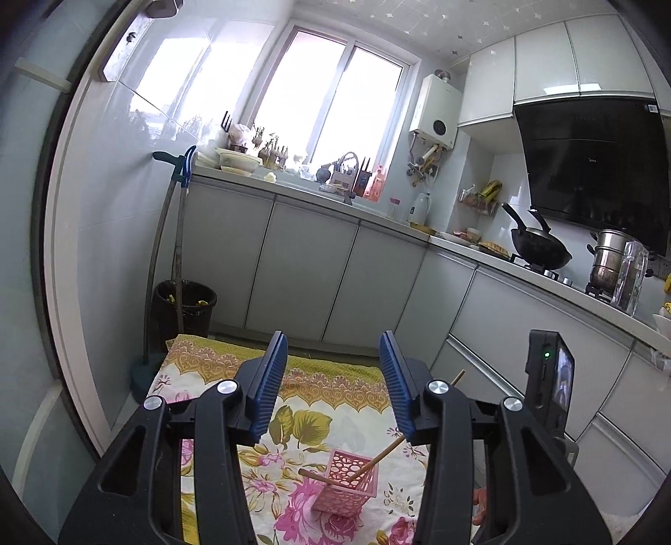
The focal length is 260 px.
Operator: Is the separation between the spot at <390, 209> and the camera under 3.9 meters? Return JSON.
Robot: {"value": true}
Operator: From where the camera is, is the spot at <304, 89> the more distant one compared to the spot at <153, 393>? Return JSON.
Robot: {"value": true}
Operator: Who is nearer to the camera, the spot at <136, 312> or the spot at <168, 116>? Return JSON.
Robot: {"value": "spot at <168, 116>"}
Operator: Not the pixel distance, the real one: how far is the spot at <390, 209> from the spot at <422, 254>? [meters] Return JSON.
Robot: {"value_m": 0.57}
